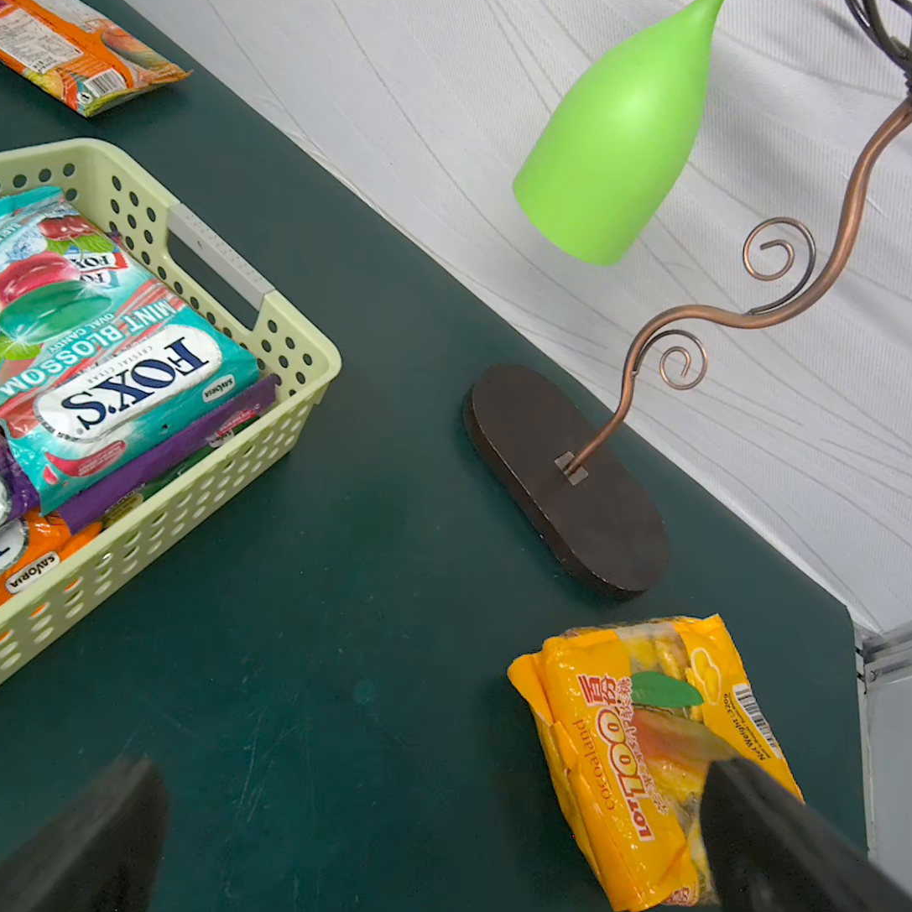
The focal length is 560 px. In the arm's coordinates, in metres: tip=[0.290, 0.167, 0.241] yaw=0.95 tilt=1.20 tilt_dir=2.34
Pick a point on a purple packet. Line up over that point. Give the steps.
Purple packet: at (214, 426)
Spot straight below the gripper: (217, 902)
Offset right in the image ≈ -0.059 m
Offset up in the image ≈ 0.211 m
Image right, in the arm's axes = (cos(yaw), sin(yaw)) = (cos(0.95), sin(0.95)) = (0.582, 0.813)
Image up, in the arm's axes = (-sin(yaw), cos(yaw)) = (-0.813, 0.582)
Move = offset right * image right + offset up * image up = -0.059 * (0.582, 0.813) + 0.211 * (-0.813, 0.582) = (-0.206, 0.075) m
Goal = tip + move = (0.290, 0.167) + (-0.206, 0.075) = (0.084, 0.242) m
Length of the move = sqrt((-0.206)^2 + 0.075^2) = 0.219 m
Lined up before moving (within 0.02 m)? 0.219 >= 0.02, so no
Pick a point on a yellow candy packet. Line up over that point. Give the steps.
Yellow candy packet: at (633, 747)
Spot straight below the gripper: (217, 902)
Offset right in the image ≈ 0.215 m
Offset up in the image ≈ 0.075 m
Image right, in the arm's axes = (cos(yaw), sin(yaw)) = (cos(0.95), sin(0.95)) = (0.582, 0.813)
Image up, in the arm's axes = (-sin(yaw), cos(yaw)) = (-0.813, 0.582)
Move = offset right * image right + offset up * image up = 0.215 * (0.582, 0.813) + 0.075 * (-0.813, 0.582) = (0.064, 0.218) m
Goal = tip + move = (0.290, 0.167) + (0.064, 0.218) = (0.354, 0.385) m
Length of the move = sqrt(0.064^2 + 0.218^2) = 0.227 m
Lined up before moving (within 0.02 m)? 0.227 >= 0.02, so no
